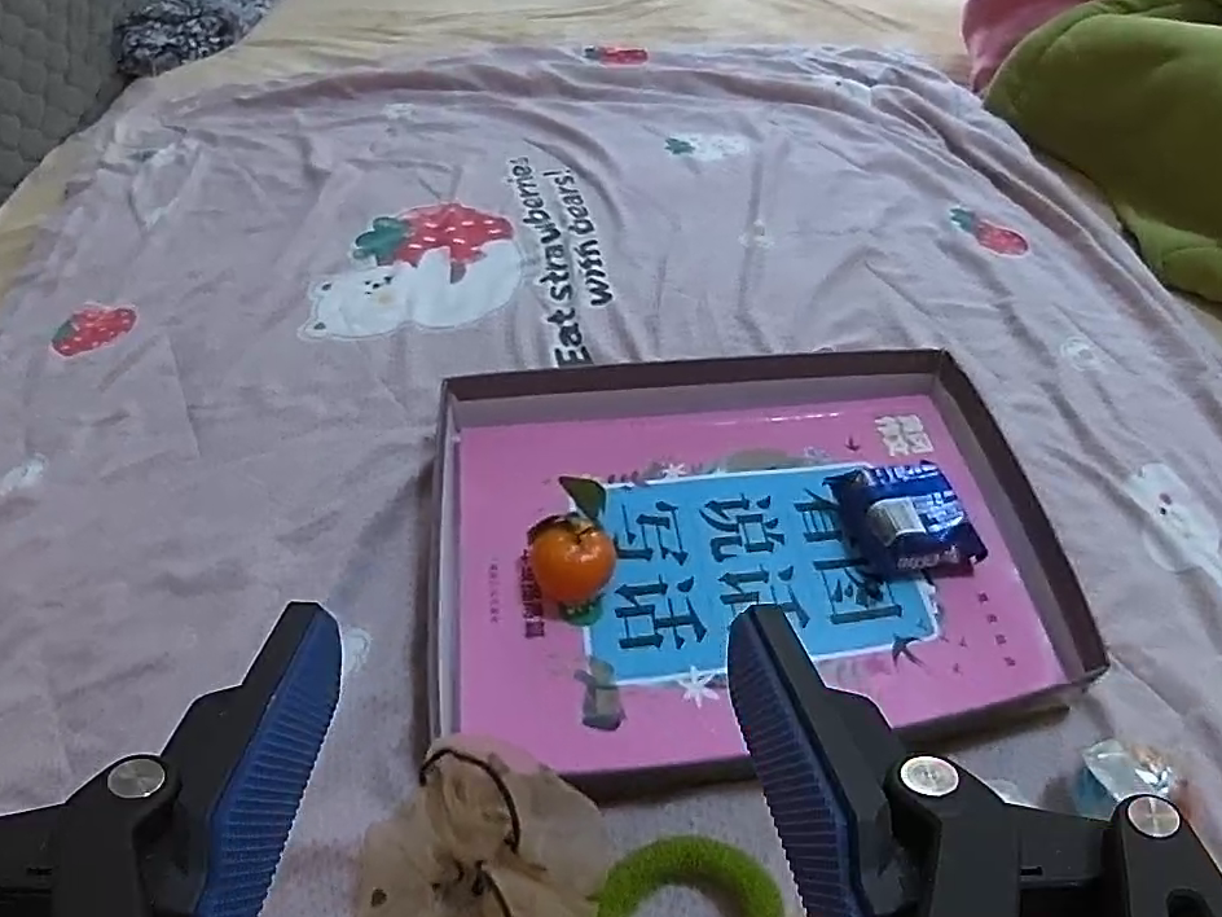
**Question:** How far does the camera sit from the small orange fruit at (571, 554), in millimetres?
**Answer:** 350 millimetres

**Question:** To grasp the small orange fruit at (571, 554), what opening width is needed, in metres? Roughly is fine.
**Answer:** 0.04 metres

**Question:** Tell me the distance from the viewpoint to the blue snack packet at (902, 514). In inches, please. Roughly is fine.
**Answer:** 14 inches

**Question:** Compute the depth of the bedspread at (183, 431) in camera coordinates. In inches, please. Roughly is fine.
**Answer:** 17 inches

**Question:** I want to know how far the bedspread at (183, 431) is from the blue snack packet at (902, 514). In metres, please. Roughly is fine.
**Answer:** 0.40 metres

